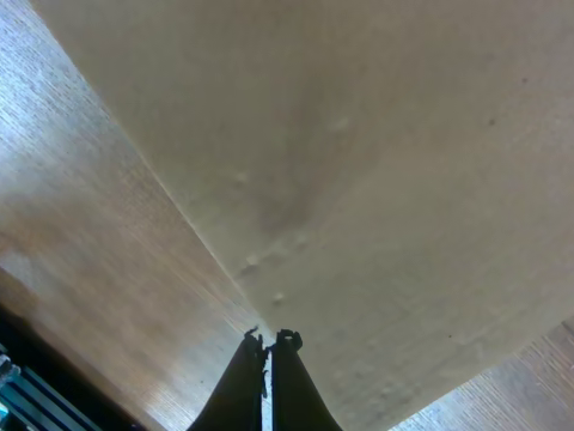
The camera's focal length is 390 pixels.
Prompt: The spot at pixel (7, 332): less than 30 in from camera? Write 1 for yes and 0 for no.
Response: 1

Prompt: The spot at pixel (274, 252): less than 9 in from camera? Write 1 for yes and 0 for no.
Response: 1

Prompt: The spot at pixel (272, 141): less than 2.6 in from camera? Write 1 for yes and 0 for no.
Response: 0

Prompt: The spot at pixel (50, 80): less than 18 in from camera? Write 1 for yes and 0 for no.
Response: 1

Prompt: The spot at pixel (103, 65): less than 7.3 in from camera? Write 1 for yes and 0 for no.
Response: 1

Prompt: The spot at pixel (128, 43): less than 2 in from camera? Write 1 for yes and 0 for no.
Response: 0

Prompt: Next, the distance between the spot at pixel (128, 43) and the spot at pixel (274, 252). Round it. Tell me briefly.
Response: approx 3 in

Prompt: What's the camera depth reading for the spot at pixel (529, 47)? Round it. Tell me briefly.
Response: 5 in or so.

